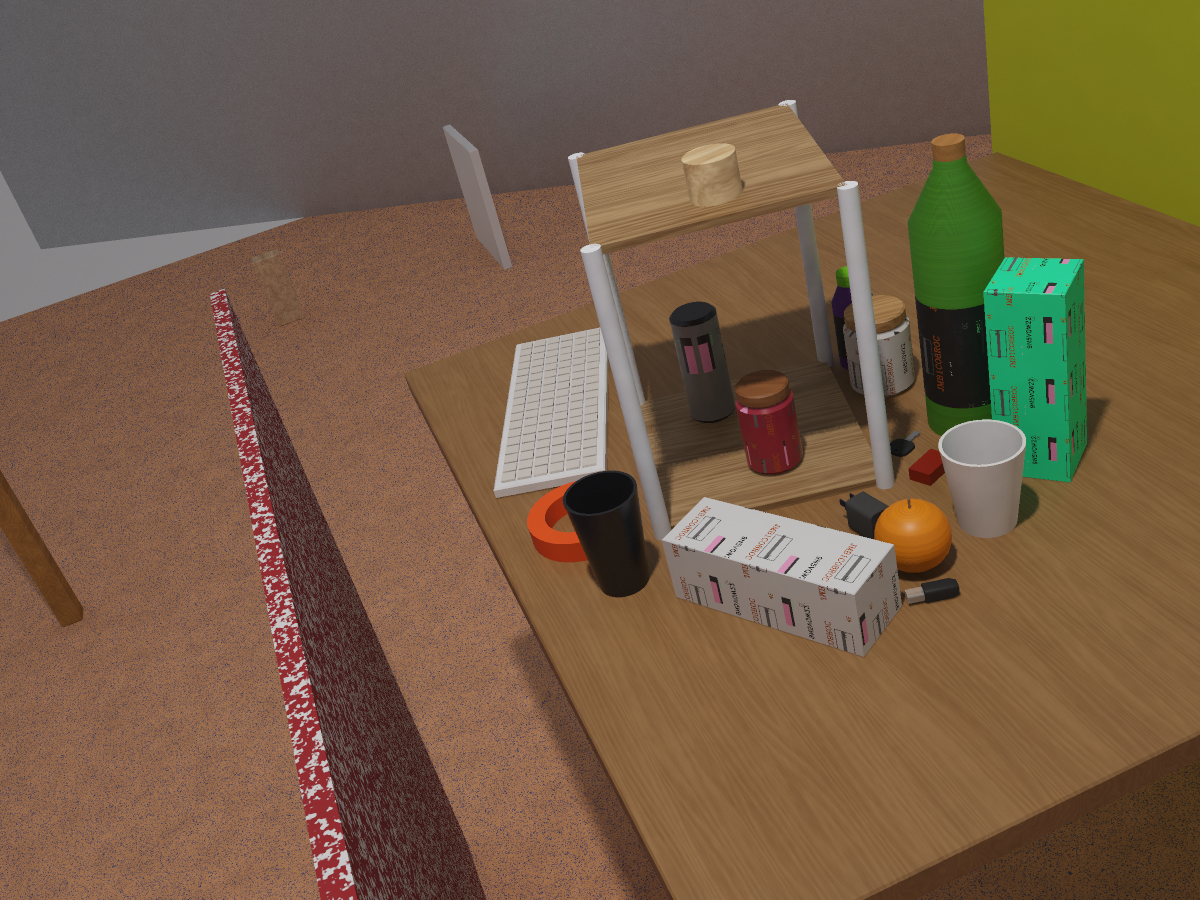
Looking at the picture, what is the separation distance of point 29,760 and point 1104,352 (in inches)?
93.72

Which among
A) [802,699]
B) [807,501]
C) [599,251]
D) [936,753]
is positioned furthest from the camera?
[807,501]

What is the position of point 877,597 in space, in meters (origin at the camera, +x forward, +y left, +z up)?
(1.016, -0.237, -0.126)

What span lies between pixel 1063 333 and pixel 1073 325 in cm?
2.7

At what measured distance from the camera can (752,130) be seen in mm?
1225

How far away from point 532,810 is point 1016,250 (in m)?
1.292

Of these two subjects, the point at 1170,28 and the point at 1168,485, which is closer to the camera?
the point at 1168,485

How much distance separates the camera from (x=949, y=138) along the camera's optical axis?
3.669 ft

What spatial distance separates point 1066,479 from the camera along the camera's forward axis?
114.8cm

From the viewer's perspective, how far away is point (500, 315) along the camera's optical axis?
404.0 centimetres

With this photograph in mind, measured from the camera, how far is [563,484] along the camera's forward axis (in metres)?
1.348

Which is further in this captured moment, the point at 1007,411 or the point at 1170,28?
the point at 1170,28

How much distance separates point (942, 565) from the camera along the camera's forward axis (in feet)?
3.582

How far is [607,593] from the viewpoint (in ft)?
3.824

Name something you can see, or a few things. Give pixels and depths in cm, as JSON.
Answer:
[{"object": "jar", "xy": [889, 345], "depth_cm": 130.9}, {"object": "bottle", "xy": [954, 284], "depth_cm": 115.0}]

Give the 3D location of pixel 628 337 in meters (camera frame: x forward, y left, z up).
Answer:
(1.400, -0.033, 0.132)

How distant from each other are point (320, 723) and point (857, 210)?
24.57 inches

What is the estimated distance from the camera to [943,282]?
1.154 meters
